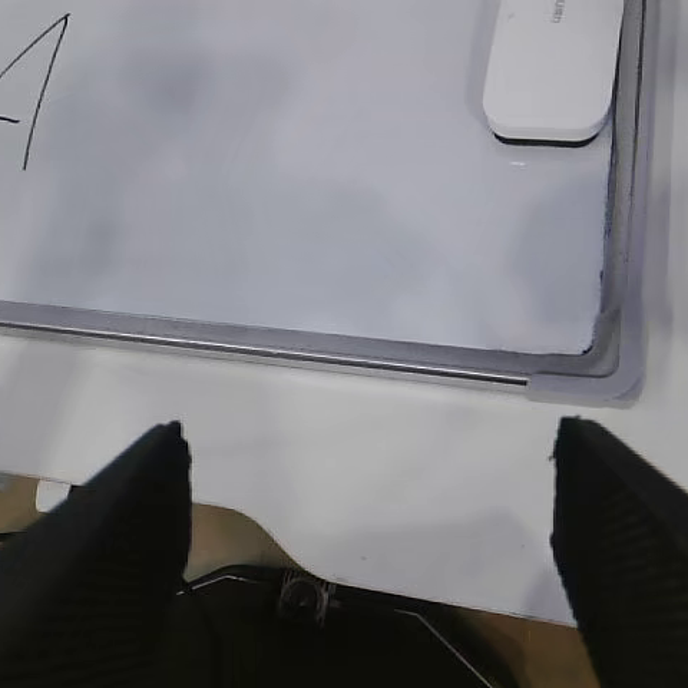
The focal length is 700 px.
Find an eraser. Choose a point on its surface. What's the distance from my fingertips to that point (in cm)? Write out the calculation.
Where the fingertips would meet: pixel (367, 465), depth: about 12.1 cm
Eraser: pixel (555, 66), depth: about 35.9 cm
Forward = object depth - fingertip depth = 35.9 - 12.1 = 23.8 cm
Right of the fingertips: about 9.3 cm
Down from the fingertips: about -15.3 cm
Distance = sqrt(forward^2 + right^2 + down^2) = sqrt(23.8^2 + 9.3^2 + (-15.3)^2) = 29.8 cm
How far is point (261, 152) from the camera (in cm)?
41.4
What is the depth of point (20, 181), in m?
0.448
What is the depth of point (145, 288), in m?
0.394
